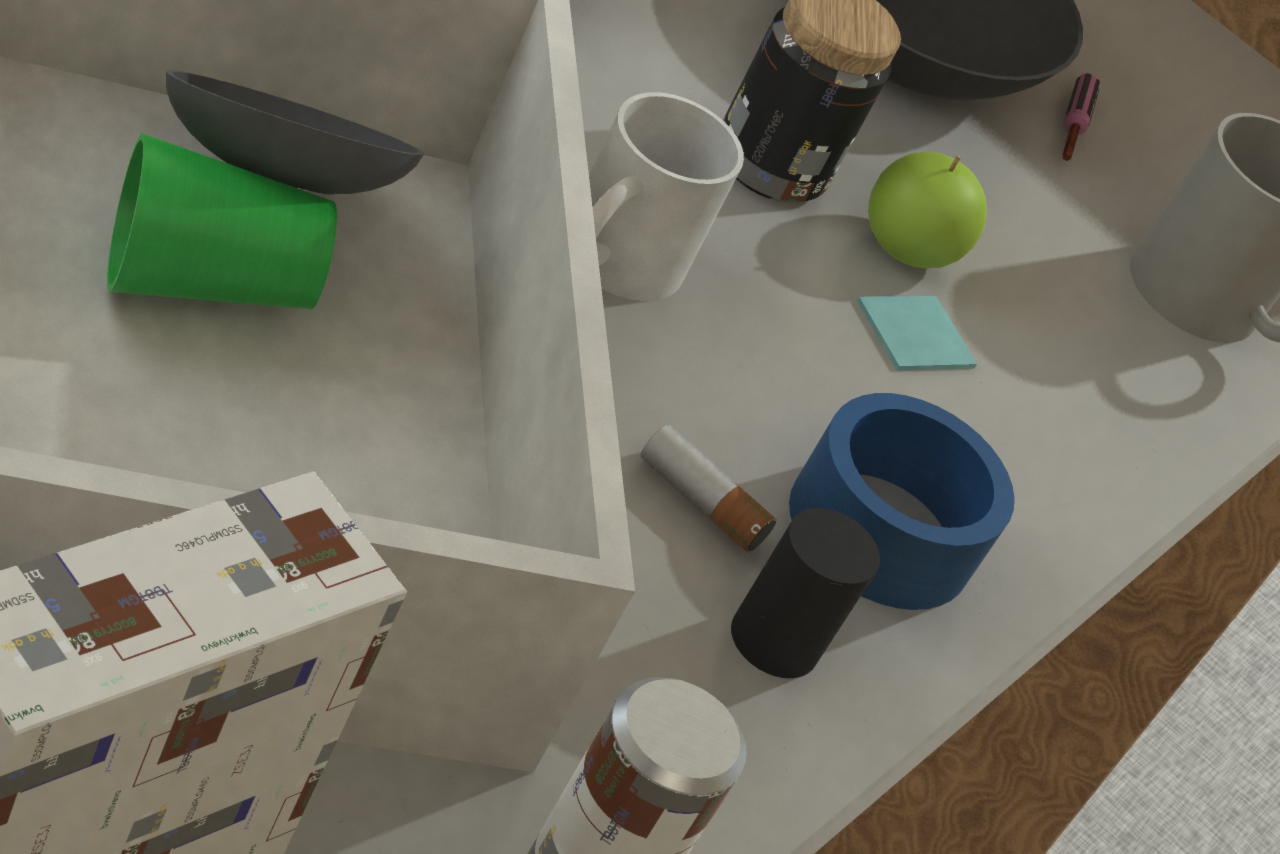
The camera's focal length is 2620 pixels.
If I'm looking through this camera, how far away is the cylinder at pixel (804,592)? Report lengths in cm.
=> about 115.5 centimeters
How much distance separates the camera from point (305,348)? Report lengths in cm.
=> about 122.3 centimeters
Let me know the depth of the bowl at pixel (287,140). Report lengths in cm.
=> about 117.4 centimeters
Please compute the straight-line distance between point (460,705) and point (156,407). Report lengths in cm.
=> about 21.1 centimeters
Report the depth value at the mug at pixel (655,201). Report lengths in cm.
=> about 129.6 centimeters
